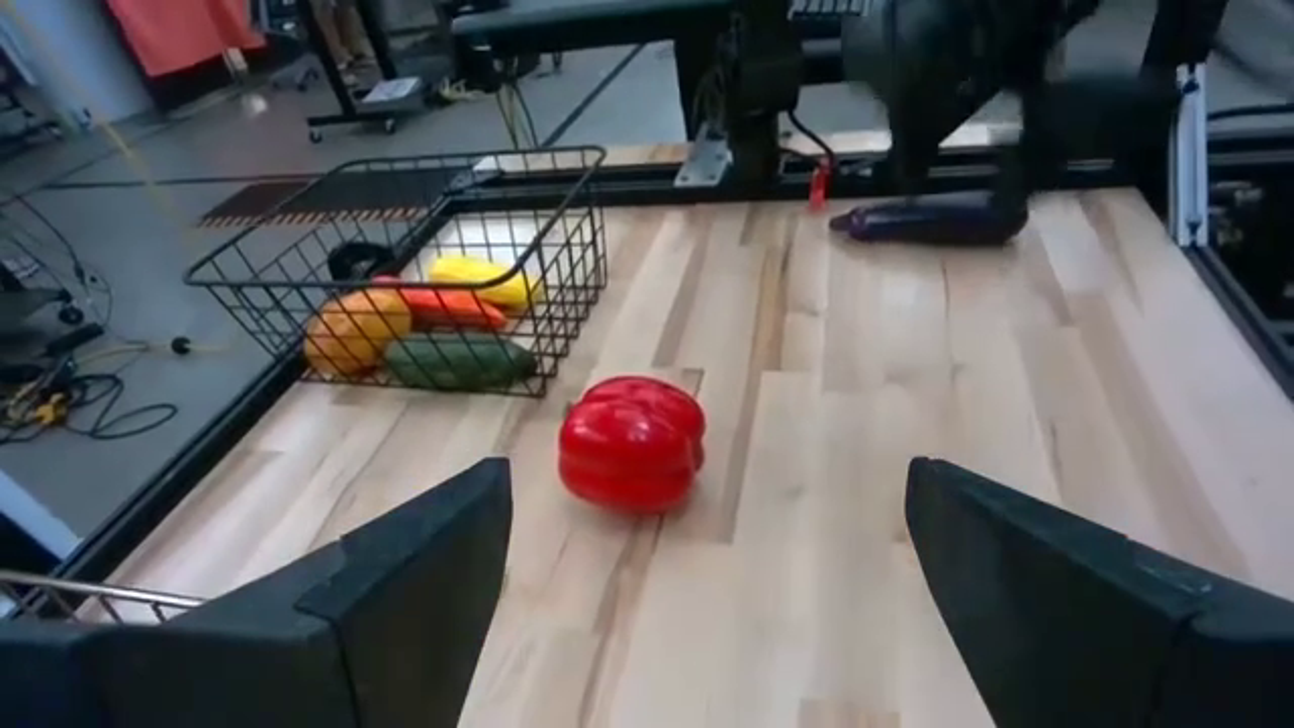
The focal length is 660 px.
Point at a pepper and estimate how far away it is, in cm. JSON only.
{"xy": [631, 456], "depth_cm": 36.7}
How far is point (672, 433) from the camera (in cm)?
37.1
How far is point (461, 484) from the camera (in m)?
0.094
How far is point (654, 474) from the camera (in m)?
0.371
